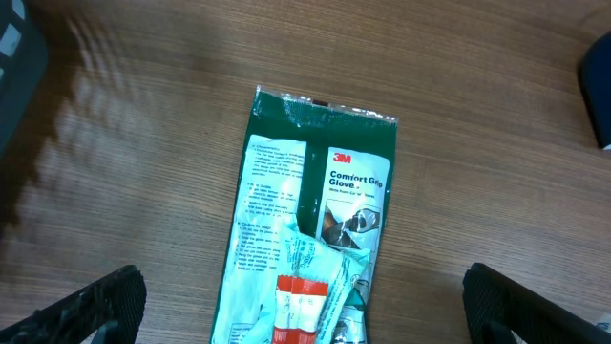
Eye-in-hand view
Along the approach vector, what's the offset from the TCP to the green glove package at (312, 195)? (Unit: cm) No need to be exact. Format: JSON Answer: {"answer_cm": 16}
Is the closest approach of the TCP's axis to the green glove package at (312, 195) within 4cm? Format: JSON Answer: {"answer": false}
